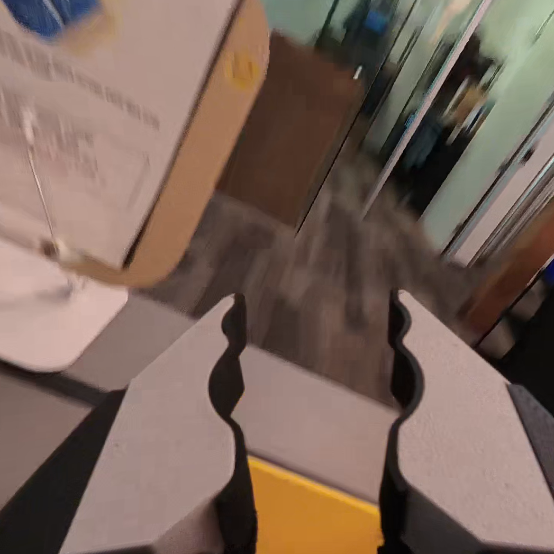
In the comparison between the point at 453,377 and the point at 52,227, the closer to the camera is the point at 453,377.
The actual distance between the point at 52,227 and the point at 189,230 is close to 3.6 inches.
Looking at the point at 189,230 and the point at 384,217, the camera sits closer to the point at 189,230.
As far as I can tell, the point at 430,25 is 183.8 inches from the camera.
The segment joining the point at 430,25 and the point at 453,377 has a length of 216.7 inches.
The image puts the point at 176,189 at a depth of 13.2 inches.
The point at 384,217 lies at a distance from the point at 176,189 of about 166.8 inches.
